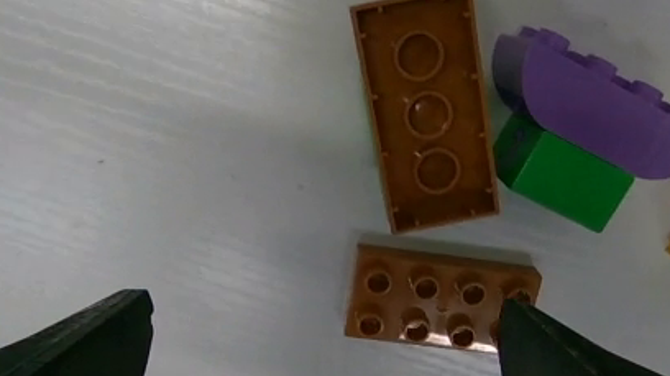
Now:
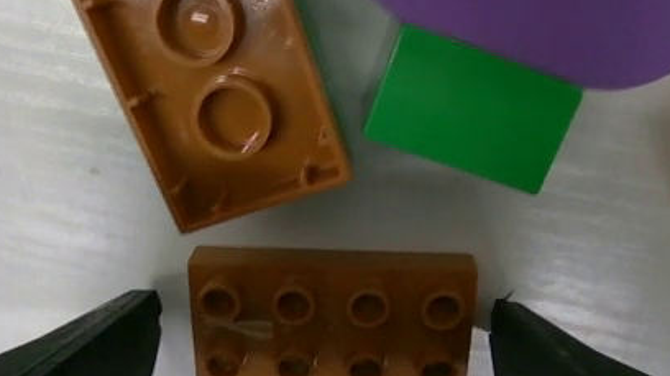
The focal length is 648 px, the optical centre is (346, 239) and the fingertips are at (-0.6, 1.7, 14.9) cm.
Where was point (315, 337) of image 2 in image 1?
[435, 311]
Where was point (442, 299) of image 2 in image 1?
[519, 294]
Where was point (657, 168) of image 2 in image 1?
[656, 224]
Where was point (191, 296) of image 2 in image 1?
[356, 277]
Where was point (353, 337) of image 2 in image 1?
[460, 313]
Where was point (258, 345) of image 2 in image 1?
[397, 314]
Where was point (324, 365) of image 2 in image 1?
[437, 331]
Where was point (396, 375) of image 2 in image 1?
[480, 341]
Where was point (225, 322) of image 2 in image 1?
[379, 297]
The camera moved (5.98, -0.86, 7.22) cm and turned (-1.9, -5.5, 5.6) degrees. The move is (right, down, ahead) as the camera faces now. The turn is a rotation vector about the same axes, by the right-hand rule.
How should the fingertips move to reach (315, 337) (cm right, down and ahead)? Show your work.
Same point in image 1: (435, 311)
Lens distortion: small
Without the rotation = (435, 311) rotated by (1.9, 5.5, -5.6) degrees = (505, 278)
Shift in x = 505 - 315 = 190 px
Pixels from centre = 505 - 346 = 159 px
Depth = (focal length · move right - pixels from centre · move ahead) / shift = (648 · 5.98 - 159 · 7.22) / 190 = (3875.04 - 1147.98) / 190 = 2727.06 / 190 = 14.4 cm
Right of the camera = (x - centre x) · depth / focal length = (315 - 346) · 14.4 / 648 = -0.7 cm
Down from the camera = (y - centre y) · depth / focal length = (337 - 239) · 14.4 / 648 = 2.2 cm
Offset = (right, down, depth) - fingertips = (-0.7, 2.2, 14.4) - (-0.6, 1.7, 14.9) = (-0.1, 0.5, -0.5) cm
Between the fingers? yes
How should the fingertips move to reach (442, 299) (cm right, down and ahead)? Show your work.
Same point in image 1: (519, 294)
Lens distortion: small
Without the rotation = (519, 294) rotated by (1.9, 5.5, -5.6) degrees = (591, 253)
Shift in x = 591 - 442 = 149 px
Pixels from centre = 591 - 346 = 245 px
Depth = (focal length · move right - pixels from centre · move ahead) / shift = (648 · 5.98 - 245 · 7.22) / 149 = (3875.04 - 1768.9) / 149 = 2106.14 / 149 = 14.1 cm
Right of the camera = (x - centre x) · depth / focal length = (442 - 346) · 14.1 / 648 = 2.1 cm
Down from the camera = (y - centre y) · depth / focal length = (299 - 239) · 14.1 / 648 = 1.3 cm
Offset = (right, down, depth) - fingertips = (2.1, 1.3, 14.1) - (-0.6, 1.7, 14.9) = (2.7, -0.4, -0.8) cm
Between the fingers? maybe
